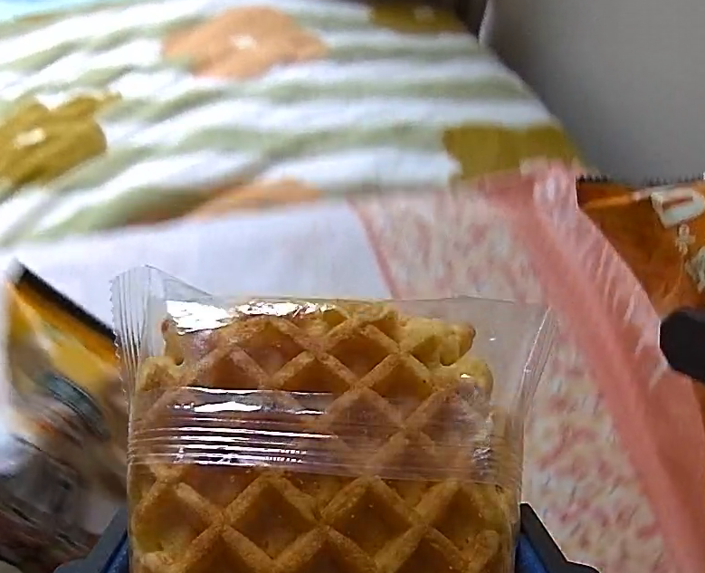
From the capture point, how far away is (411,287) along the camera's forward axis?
0.342 metres

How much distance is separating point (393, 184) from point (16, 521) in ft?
2.082

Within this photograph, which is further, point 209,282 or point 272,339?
point 209,282

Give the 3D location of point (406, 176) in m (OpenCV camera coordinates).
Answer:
(0.073, -0.149, 0.744)

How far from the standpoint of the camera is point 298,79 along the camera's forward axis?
0.888m

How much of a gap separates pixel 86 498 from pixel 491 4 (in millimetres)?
1374

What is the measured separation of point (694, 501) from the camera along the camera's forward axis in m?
0.240

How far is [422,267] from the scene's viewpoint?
357 mm

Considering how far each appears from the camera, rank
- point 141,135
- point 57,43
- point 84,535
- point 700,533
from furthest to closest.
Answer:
point 57,43
point 141,135
point 700,533
point 84,535

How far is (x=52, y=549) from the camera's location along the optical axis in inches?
6.55

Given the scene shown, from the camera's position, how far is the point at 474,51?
107.2 centimetres

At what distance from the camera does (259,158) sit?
732 millimetres

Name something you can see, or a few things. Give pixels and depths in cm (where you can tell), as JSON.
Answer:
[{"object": "pink patterned cloth", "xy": [648, 446], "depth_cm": 26.6}, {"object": "orange packet", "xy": [59, 348], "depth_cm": 18.3}, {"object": "clear-wrapped waffle", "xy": [320, 482]}]

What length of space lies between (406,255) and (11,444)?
0.864 feet

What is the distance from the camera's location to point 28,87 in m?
0.815

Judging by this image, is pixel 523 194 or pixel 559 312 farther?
pixel 523 194

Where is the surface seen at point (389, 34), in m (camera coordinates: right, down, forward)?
(0.078, -0.520, 1.063)

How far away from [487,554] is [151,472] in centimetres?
5.9
